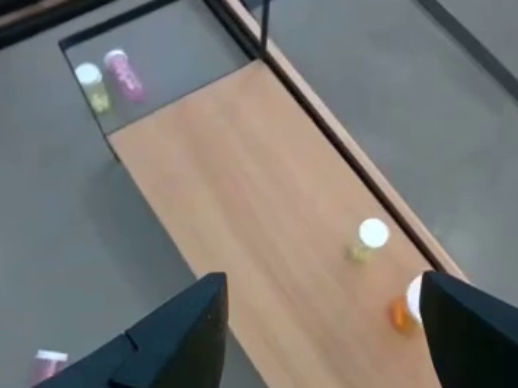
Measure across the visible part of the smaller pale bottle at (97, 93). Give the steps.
Real size ≈ 6.0 cm
Opposite edges: (83, 64), (107, 111)
Size in the image = sqrt((107 - 83)^2 + (111 - 64)^2) = 53 px
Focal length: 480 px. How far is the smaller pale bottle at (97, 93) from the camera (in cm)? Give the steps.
Depth = focal length * real size / size in the image = 480 * 6.0 / 53 = 54.3 cm
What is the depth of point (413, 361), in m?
0.431
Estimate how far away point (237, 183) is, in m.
0.488
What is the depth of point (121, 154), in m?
0.493
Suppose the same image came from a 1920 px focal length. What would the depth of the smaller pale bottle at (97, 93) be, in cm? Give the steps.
Depth = focal length * real size / size in the image = 1920 * 6.0 / 53 = 217.4 cm
